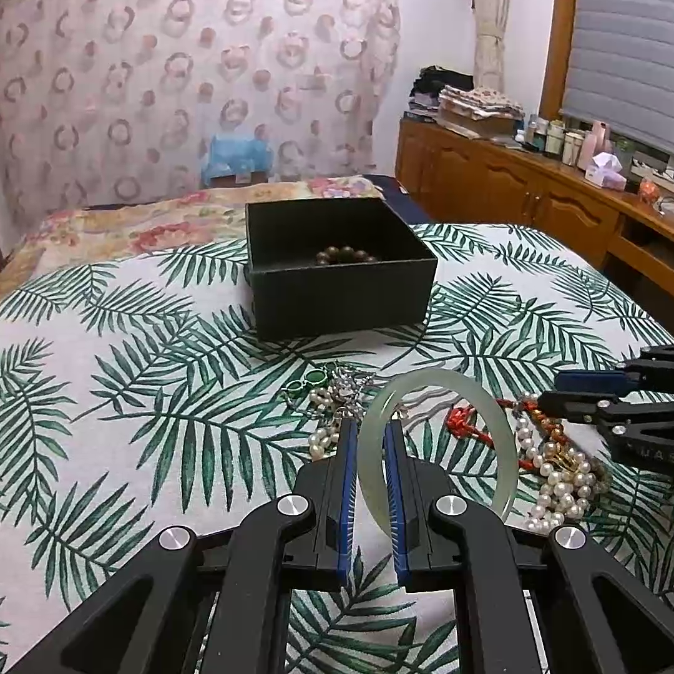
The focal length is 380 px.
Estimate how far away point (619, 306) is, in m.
0.363
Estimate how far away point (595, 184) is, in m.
1.150
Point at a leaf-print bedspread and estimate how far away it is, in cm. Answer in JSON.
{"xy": [60, 410], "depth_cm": 18.6}
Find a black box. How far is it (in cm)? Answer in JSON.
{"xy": [338, 267], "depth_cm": 24.1}
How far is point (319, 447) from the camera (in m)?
0.195
